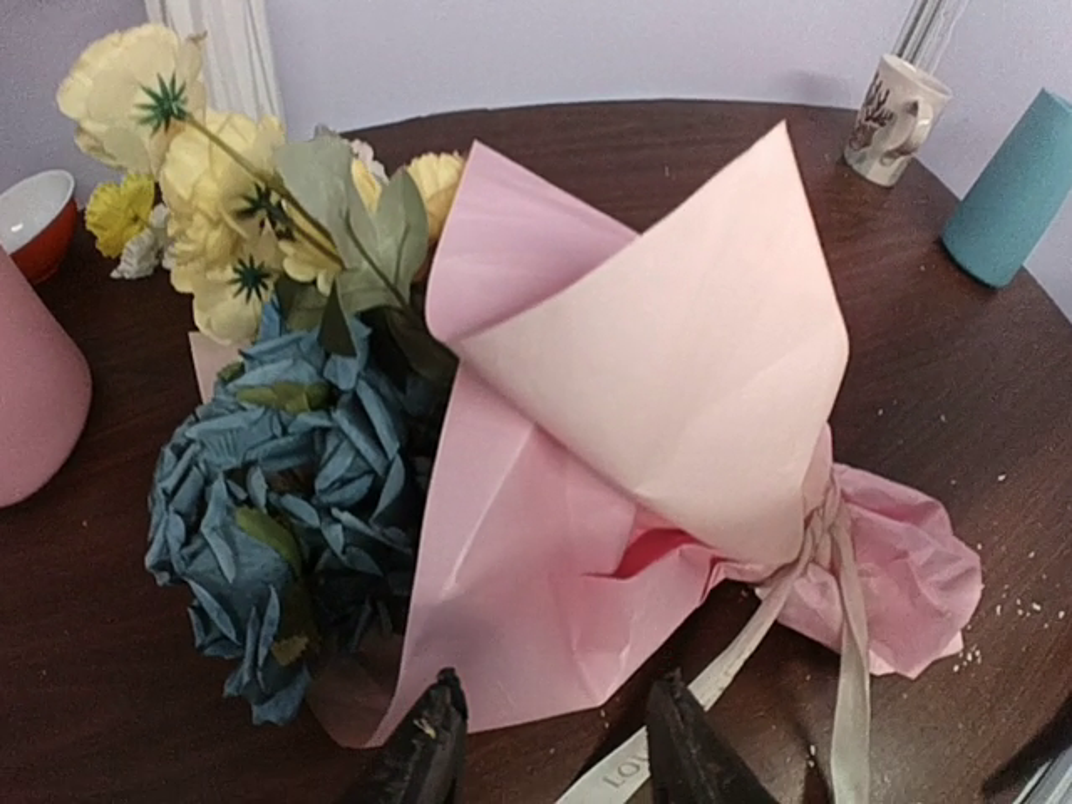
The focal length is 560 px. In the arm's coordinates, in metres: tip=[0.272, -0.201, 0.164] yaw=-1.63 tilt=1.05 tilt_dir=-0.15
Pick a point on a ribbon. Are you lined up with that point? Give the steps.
Ribbon: pixel (620, 774)
Spot straight below the gripper: (508, 737)
Error right in the picture ≈ 0.049 m
Error up in the picture ≈ -0.018 m
Picture right, in the arm's axes = (cos(yaw), sin(yaw)) = (cos(-1.63), sin(-1.63)) = (-0.059, -0.998)
Picture up, in the arm's axes = (-sin(yaw), cos(yaw)) = (0.998, -0.059)
Move = error right × picture right + error up × picture up = 0.049 × (-0.059, -0.998) + (-0.018) × (0.998, -0.059) = (-0.021, -0.048) m
New position = tip + move = (0.272, -0.201) + (-0.021, -0.048) = (0.251, -0.249) m
Length of the move = √((-0.021)² + (-0.048)²) = 0.052 m
Lined up (within 0.02 m)? 0.052 ≥ 0.02, so no
